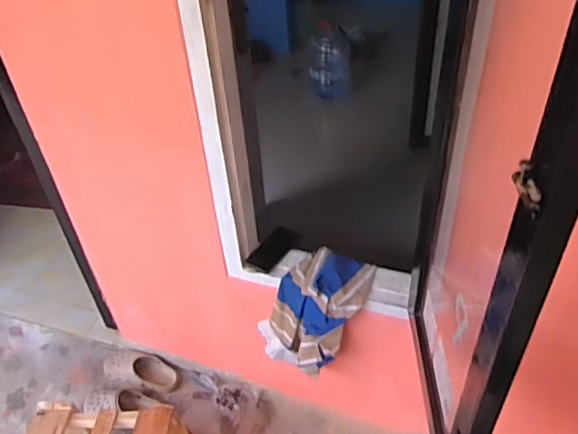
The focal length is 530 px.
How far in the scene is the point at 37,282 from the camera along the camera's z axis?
2.208 meters

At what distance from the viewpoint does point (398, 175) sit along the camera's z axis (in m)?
1.935

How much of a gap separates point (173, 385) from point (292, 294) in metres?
0.671

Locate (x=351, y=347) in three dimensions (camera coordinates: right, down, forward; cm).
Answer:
(19.3, 40.7, 165.5)

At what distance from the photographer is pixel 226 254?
1343mm

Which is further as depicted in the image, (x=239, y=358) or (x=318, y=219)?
(x=318, y=219)

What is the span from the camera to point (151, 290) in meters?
1.669

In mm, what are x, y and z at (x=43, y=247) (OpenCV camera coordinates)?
(-1044, 129, 2269)

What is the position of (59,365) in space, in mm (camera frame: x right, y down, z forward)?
(-815, 528, 1892)

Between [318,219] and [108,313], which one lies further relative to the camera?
[318,219]

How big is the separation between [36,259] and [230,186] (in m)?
1.397

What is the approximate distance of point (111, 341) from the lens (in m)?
1.915

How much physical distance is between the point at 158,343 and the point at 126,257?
36.0cm

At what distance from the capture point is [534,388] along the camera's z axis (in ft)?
4.443

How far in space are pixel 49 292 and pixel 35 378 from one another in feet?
1.559

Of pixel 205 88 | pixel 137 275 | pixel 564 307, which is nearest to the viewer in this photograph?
pixel 205 88

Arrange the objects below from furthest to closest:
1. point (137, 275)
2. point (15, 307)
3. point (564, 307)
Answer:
point (15, 307), point (137, 275), point (564, 307)

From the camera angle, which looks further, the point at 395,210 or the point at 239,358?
the point at 395,210

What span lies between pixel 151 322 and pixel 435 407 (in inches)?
41.79

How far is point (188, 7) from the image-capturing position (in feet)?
3.142

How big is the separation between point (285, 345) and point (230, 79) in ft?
2.300

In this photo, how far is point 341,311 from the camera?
4.170 ft

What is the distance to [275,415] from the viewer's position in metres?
1.670
